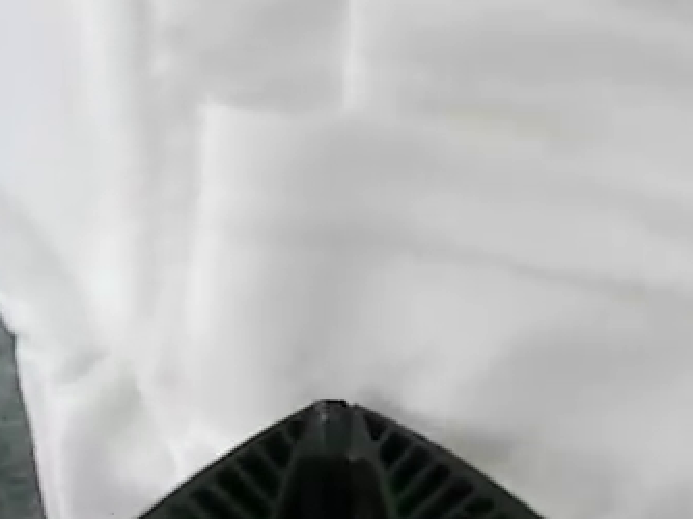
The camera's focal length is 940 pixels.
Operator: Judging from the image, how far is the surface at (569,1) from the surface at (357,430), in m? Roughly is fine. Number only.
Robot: 0.06
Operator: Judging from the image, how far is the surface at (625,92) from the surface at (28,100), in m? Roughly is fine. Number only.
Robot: 0.08
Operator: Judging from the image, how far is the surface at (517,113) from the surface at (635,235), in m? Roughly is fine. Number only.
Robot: 0.02
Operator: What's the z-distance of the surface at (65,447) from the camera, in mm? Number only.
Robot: 137
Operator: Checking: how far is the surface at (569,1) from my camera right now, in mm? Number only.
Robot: 123
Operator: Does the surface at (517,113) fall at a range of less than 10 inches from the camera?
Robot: Yes
